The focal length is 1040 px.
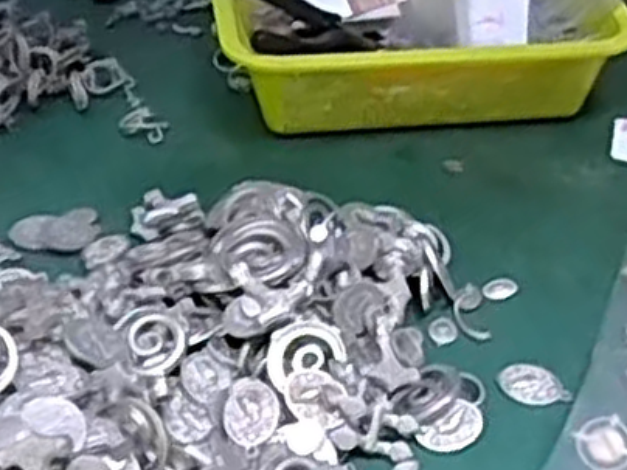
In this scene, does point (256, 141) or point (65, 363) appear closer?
point (65, 363)

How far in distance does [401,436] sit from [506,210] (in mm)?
201

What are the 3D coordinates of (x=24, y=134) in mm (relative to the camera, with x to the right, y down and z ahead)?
(-187, -65, 689)

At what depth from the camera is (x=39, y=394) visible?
0.46 metres

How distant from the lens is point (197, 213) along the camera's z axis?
24.10 inches

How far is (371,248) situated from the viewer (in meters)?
0.55

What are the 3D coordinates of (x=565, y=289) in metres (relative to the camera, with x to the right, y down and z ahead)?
(0.141, 0.030, 0.573)

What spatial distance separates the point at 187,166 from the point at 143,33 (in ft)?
0.53

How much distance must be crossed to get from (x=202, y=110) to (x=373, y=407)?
12.19 inches

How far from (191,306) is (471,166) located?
0.728 feet

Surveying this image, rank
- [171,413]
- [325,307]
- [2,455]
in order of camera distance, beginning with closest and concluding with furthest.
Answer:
[2,455], [171,413], [325,307]

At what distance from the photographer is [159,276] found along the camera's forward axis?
52.7 cm

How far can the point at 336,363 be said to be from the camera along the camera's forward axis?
487mm

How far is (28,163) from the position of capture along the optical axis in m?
0.67

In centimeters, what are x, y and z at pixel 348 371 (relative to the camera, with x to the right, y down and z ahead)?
(1.6, 6.4, 48.7)

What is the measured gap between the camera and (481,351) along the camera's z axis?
1.764 ft

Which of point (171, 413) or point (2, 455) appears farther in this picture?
point (171, 413)

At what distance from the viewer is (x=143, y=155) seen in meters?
0.69

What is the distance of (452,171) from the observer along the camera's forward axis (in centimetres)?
65.9

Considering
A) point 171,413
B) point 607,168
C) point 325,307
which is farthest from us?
point 607,168

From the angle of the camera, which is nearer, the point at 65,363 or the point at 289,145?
the point at 65,363

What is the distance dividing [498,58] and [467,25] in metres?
0.04

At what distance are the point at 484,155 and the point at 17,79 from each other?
313 mm
